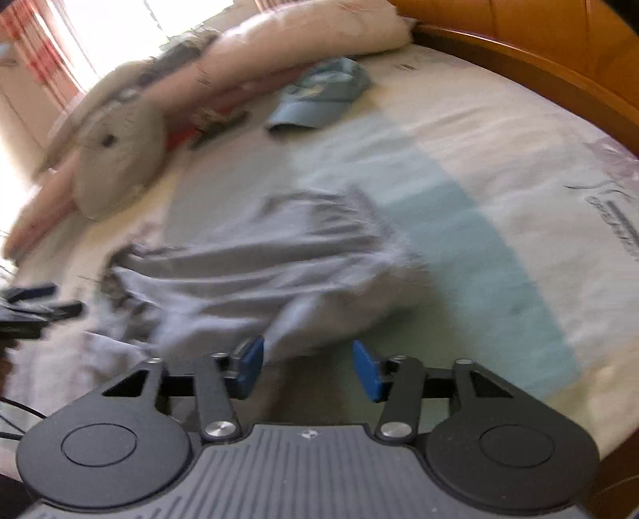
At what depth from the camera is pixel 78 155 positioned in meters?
0.617

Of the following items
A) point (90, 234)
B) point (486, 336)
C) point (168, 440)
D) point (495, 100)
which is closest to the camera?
point (168, 440)

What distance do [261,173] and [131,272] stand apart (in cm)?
24.8

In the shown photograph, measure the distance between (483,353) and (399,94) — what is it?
19.21 inches

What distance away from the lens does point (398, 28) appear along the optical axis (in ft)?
1.888

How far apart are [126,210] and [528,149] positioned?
76.9 cm

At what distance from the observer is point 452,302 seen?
8.48 inches

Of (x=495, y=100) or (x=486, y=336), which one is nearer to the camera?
(x=486, y=336)

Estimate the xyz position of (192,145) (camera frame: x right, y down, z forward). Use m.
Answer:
(-0.296, -0.324, 0.656)

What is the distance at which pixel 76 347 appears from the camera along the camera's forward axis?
364 millimetres

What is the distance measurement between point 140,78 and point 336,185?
2.533 feet

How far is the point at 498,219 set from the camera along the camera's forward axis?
23.9 centimetres

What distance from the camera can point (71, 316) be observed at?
21.4cm

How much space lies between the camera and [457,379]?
0.075 metres

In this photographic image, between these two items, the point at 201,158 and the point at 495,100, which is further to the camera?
the point at 201,158

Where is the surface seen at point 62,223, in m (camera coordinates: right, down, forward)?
(-0.969, -0.199, 0.846)

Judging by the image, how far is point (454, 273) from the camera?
229 millimetres

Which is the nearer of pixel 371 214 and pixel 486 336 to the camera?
pixel 486 336

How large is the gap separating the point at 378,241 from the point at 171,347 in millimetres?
183

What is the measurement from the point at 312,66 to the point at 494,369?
2.698ft

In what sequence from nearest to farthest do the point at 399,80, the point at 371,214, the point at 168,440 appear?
the point at 168,440, the point at 371,214, the point at 399,80

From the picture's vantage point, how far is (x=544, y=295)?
0.597 feet

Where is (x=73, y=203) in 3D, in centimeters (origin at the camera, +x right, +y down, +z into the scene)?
(-89.2, -27.0, 83.1)
